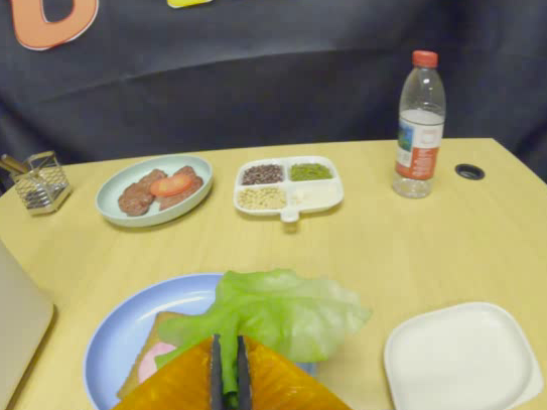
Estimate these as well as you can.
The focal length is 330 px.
[request] Please determine how far apart the spot at pixel 401,245 and the spot at pixel 363,125 are. (Unit: inches) No need to be exact.
[reply] 18 in
[request] From where this photo was taken, how far away is the spot at pixel 54,22, in inches? No need to be exact.
[reply] 22 in
[request] From where this photo was taken, how far away is the spot at pixel 363,125, in inches? No need to be exact.
[reply] 29 in
[request] Which of the spot at pixel 401,245 and the spot at pixel 371,142 is at the front, depth-wise?
[reply] the spot at pixel 401,245
[request] Which of the spot at pixel 448,235 and the spot at pixel 78,405 is at the greater distance from the camera?
[reply] the spot at pixel 448,235
[request] At what distance from the camera does the spot at pixel 199,97 appear, in inches? No need to be exact.
[reply] 27 in
[request] Give me the direct distance from the spot at pixel 78,405 to the spot at pixel 448,235. (Unit: inches) No need to be exact.
[reply] 18 in
